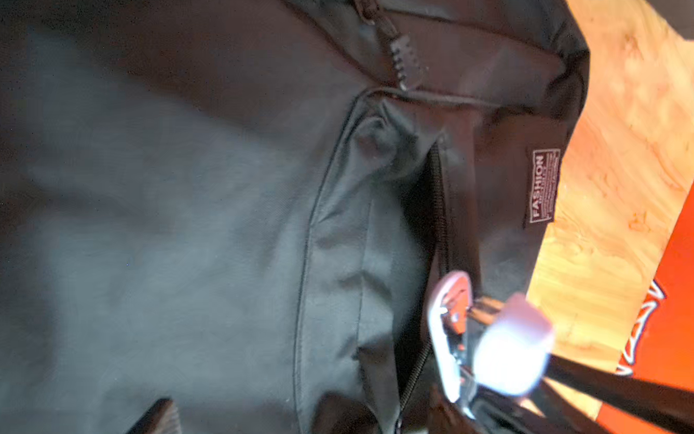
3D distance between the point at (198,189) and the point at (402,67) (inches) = 4.5
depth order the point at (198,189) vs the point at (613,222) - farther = point at (613,222)
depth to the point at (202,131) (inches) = 5.1
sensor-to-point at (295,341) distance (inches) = 6.9
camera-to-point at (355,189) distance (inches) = 6.9
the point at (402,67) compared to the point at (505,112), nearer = point at (402,67)
